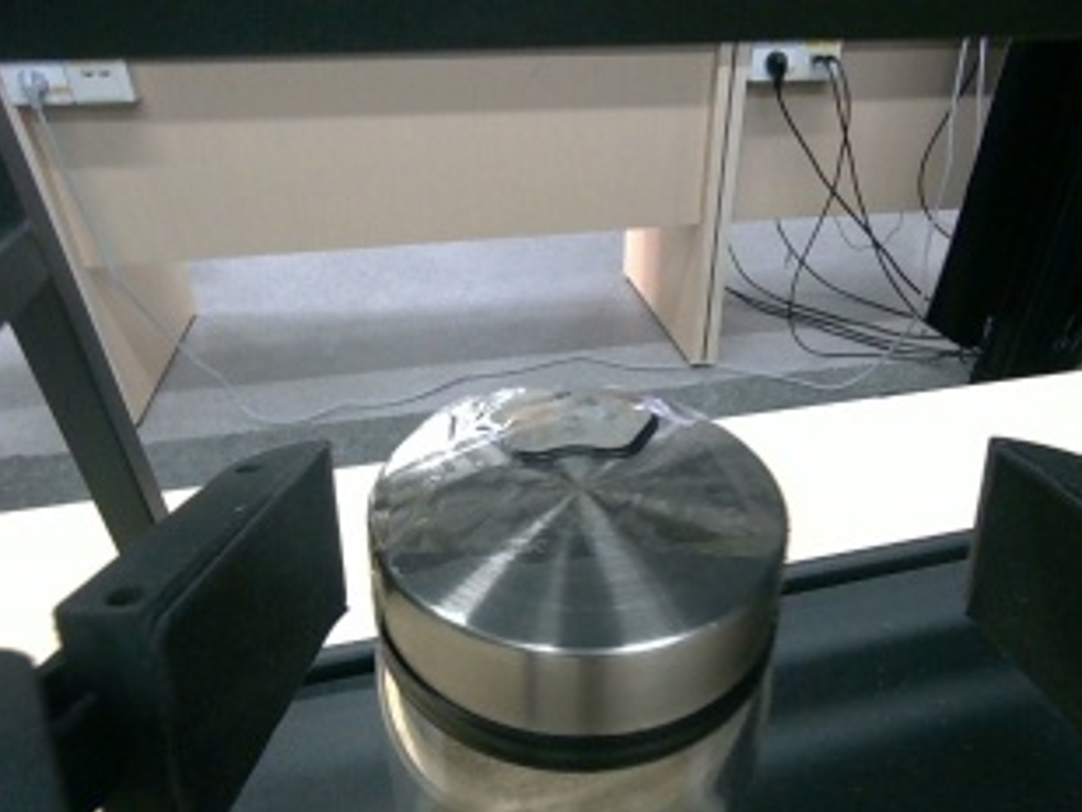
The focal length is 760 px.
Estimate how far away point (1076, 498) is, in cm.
8.2
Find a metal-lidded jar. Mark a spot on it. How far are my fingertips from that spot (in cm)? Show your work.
Where the fingertips would meet: pixel (659, 470), depth ≈ 11.4 cm
Metal-lidded jar: pixel (583, 579), depth ≈ 8.5 cm
Forward = object depth − fingertip depth = 8.5 − 11.4 = -2.9 cm
Right of the fingertips ≈ -1.1 cm
Down from the fingertips ≈ 1.0 cm
Total distance = √(forward² + right² + down²) = √((-2.9)² + (-1.1)² + 1.0²) = 3.3 cm
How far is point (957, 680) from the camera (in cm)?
20.5
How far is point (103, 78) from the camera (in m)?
1.146
